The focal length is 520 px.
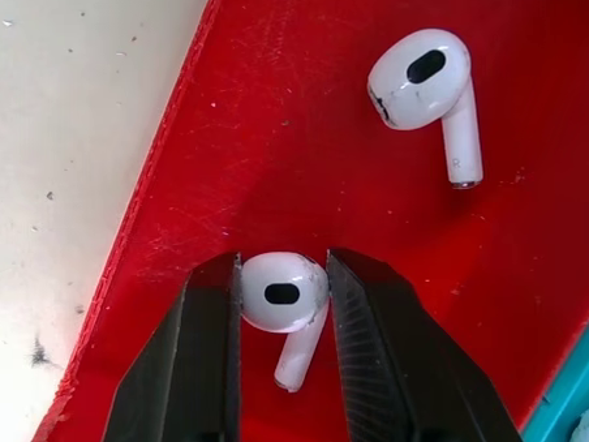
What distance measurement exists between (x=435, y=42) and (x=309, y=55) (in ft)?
0.078

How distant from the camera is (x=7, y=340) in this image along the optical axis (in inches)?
4.31

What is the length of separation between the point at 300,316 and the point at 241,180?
1.16 inches

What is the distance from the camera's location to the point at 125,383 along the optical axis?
64 millimetres

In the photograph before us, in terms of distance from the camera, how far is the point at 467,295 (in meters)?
0.114

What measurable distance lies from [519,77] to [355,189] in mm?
40

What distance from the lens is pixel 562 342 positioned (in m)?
0.089

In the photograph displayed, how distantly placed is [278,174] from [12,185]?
55 millimetres

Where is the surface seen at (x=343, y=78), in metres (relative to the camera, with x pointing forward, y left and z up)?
(0.103, -0.009, 0.028)

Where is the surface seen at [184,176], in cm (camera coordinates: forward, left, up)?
(10.3, 2.2, 0.9)

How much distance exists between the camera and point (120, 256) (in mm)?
104

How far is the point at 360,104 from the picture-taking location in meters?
0.105

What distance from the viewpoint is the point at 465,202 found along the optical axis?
4.44 inches

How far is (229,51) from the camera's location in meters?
0.099

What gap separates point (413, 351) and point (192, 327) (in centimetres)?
3.0

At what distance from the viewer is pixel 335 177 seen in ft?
0.353

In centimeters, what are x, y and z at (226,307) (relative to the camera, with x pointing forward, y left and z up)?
(7.6, 1.0, -1.3)
